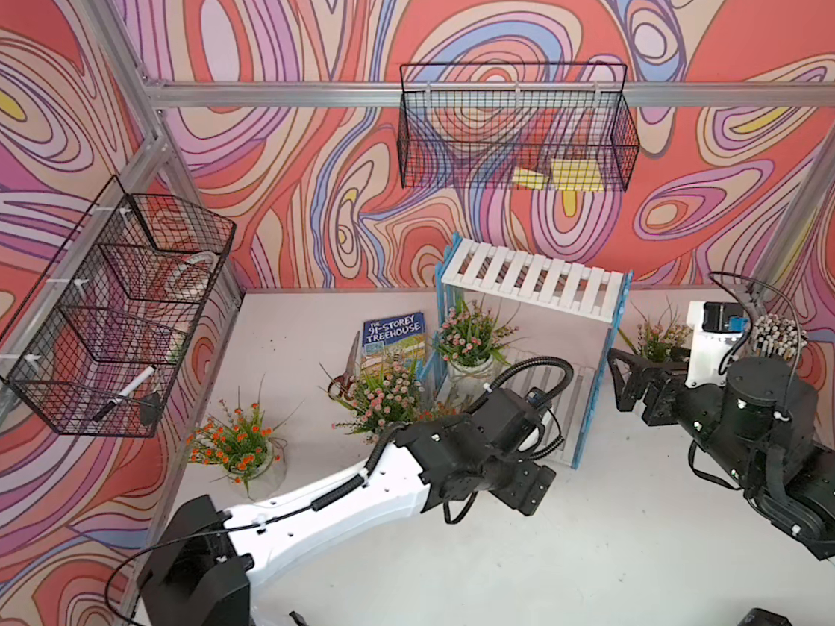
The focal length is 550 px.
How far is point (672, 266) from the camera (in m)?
1.240
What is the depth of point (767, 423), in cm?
46.4
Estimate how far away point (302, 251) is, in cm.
118.0
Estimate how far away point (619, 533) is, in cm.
87.8
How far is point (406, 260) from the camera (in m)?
1.212
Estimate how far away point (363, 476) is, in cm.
49.6
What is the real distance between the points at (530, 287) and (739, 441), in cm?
42.9
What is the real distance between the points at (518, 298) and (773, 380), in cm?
43.4
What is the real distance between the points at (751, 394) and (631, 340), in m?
0.539
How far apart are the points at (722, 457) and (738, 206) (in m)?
0.778
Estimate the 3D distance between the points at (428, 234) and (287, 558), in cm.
81.9
